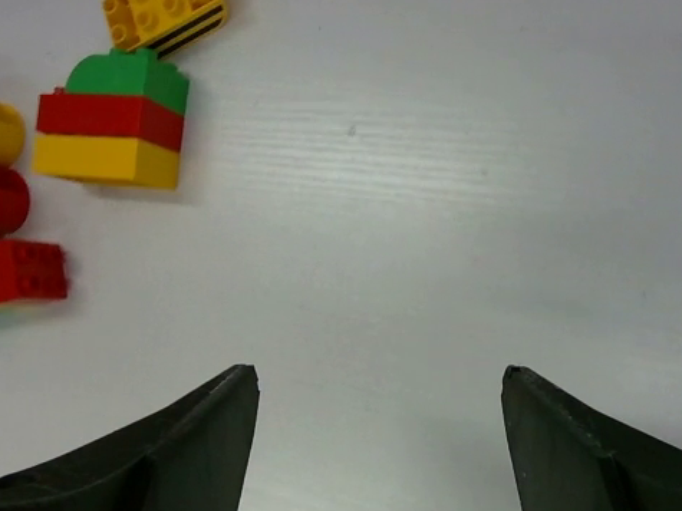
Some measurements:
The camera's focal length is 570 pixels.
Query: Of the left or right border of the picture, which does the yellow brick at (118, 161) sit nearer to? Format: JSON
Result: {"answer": "left"}
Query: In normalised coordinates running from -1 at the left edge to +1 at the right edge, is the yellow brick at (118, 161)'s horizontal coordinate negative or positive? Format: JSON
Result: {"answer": "negative"}
